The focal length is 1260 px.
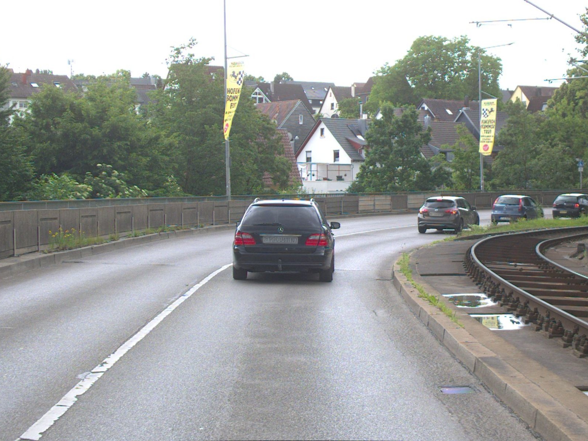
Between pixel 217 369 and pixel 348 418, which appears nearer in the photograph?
pixel 348 418

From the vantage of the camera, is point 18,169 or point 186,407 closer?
point 186,407

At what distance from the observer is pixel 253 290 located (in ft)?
67.4

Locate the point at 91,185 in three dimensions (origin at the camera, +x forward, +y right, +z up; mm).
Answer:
(52394, -8430, 1444)

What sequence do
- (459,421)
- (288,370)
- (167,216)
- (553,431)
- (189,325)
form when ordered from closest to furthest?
(553,431) < (459,421) < (288,370) < (189,325) < (167,216)

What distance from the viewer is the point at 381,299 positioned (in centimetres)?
1931

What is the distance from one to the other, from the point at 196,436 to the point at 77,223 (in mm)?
21807

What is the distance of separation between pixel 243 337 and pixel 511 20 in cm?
2075

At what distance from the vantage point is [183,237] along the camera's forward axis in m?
40.4

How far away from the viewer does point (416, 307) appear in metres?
17.7

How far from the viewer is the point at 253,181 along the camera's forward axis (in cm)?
6276

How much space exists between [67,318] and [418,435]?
8.08 metres

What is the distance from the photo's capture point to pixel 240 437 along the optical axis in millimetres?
8075

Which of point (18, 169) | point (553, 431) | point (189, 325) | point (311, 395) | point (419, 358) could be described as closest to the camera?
point (553, 431)

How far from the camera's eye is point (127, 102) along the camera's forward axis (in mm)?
56873

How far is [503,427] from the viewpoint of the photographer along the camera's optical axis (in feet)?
28.0

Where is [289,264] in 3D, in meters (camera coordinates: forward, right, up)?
(21.26, -0.08, -0.73)

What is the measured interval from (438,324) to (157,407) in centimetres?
617

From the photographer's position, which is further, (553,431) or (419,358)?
(419,358)

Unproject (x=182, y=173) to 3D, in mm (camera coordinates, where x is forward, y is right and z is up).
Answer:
(58193, -5135, 2159)

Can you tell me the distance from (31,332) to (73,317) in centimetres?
198

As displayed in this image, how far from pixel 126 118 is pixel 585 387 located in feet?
154

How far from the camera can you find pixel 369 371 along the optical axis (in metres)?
11.4
